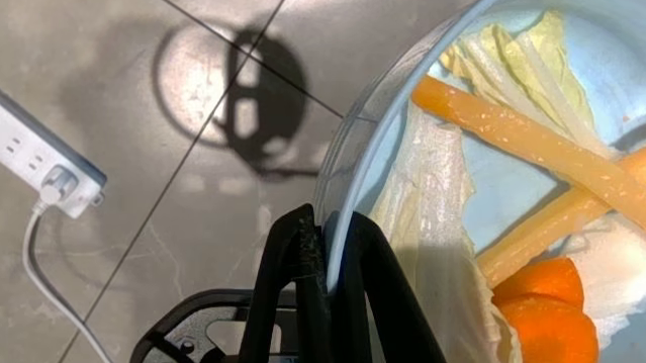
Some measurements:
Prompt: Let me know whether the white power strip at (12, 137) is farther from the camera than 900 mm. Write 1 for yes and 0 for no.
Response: 0

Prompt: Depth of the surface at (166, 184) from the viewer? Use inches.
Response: 30.9 in.

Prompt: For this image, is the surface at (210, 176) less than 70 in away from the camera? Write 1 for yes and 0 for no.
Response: 1

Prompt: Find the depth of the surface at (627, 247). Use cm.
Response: 15.6 cm.

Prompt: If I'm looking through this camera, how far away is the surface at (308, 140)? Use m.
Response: 0.788 m.

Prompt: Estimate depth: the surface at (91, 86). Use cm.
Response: 74.3 cm.

